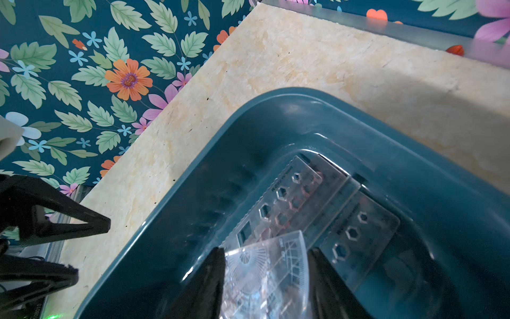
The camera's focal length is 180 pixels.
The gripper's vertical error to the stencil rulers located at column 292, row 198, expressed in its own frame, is 0.9 in down.
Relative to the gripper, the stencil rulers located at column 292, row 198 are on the right.
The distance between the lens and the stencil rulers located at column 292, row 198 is 6.8 in.
